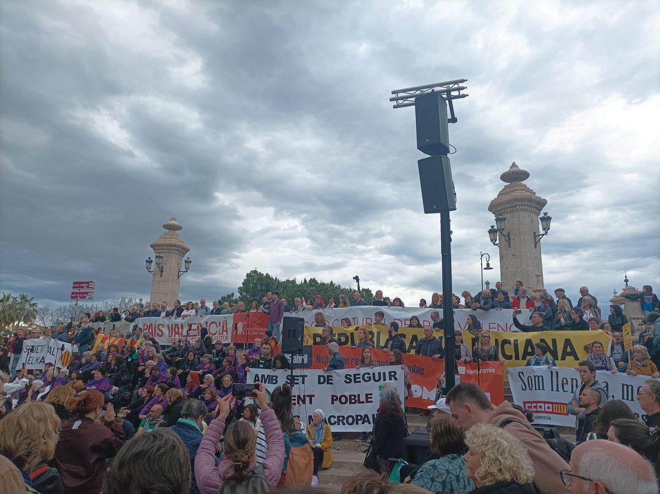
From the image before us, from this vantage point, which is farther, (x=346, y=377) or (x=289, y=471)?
(x=346, y=377)

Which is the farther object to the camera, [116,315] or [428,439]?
[116,315]

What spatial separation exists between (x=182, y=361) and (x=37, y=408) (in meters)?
10.8

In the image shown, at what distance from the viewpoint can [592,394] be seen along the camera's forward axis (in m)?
5.08

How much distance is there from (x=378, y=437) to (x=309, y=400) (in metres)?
4.79

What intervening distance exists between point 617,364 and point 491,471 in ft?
27.5

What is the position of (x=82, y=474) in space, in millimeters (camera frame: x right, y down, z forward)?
(-2103, 1930, 3797)

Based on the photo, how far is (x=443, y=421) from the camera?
3266 mm

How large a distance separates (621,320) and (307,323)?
9135 millimetres

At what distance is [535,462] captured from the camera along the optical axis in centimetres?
278

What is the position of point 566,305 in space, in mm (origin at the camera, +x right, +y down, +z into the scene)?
(6107, 1497, 11539)

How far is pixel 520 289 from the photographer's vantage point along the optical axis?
43.7ft

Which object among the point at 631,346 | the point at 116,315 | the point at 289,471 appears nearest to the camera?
the point at 289,471

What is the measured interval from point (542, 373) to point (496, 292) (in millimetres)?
4860

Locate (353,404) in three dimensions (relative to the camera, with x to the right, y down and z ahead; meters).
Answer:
(0.50, 3.33, 9.48)

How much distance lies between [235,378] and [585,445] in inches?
375

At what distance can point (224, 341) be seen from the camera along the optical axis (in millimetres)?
17438

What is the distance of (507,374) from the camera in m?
10.5

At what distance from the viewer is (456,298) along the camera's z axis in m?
13.6

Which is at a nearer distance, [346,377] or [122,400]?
[346,377]

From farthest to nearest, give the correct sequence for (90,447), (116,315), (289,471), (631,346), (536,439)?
(116,315)
(631,346)
(289,471)
(90,447)
(536,439)

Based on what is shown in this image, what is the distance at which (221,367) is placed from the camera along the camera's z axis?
11305mm

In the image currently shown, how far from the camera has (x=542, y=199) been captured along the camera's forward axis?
2117 centimetres
